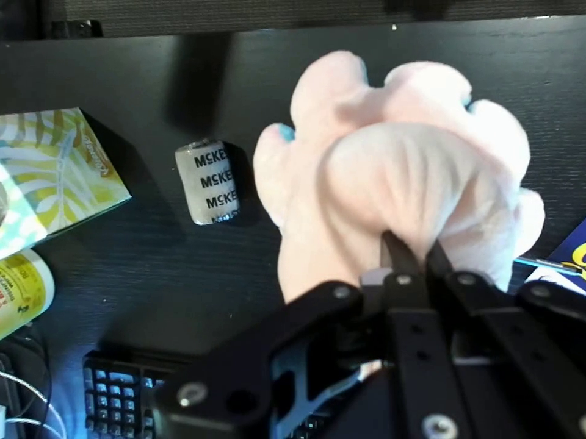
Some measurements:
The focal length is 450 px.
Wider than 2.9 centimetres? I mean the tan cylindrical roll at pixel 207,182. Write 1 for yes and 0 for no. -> 1
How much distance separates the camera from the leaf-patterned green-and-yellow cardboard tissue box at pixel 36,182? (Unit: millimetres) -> 405
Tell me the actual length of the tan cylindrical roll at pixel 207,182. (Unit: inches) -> 3.3
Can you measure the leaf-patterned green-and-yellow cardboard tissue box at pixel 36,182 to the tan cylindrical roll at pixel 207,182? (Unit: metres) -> 0.149
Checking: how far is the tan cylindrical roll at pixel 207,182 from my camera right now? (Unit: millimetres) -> 448
